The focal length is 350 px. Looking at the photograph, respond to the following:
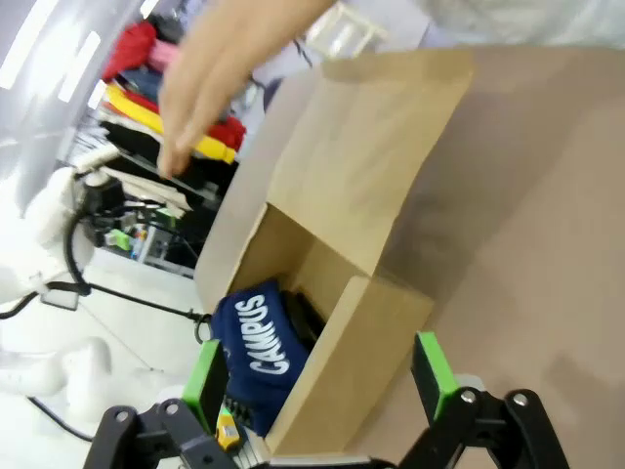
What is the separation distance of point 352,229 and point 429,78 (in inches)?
5.76

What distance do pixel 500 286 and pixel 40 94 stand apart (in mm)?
4338

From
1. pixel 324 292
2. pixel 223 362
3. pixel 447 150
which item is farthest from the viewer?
pixel 324 292

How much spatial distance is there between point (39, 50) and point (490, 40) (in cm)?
367.2

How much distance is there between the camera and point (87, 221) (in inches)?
21.23

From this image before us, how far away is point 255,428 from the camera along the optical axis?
0.908 ft

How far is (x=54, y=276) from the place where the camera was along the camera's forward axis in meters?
0.54

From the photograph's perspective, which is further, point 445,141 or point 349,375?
point 445,141

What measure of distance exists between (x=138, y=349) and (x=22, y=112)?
3.27 metres

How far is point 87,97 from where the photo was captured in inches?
183.16

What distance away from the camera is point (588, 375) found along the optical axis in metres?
0.17

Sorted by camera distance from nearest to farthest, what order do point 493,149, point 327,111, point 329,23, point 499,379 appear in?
point 499,379
point 493,149
point 327,111
point 329,23

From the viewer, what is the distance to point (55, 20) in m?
2.14

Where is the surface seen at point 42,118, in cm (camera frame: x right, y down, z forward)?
(-327.0, -148.7, 317.2)

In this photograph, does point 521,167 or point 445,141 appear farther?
point 445,141

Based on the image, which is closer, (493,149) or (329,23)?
(493,149)

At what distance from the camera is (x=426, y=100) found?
26.3 cm

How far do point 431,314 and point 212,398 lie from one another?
22.8 cm

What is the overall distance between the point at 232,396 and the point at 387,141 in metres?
0.26

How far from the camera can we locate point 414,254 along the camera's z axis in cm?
33.4

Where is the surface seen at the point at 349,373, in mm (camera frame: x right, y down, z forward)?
(29, 108, 276)

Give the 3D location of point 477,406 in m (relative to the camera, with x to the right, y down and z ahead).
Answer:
(0.048, 0.049, 0.089)

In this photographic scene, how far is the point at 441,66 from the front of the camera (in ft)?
0.85
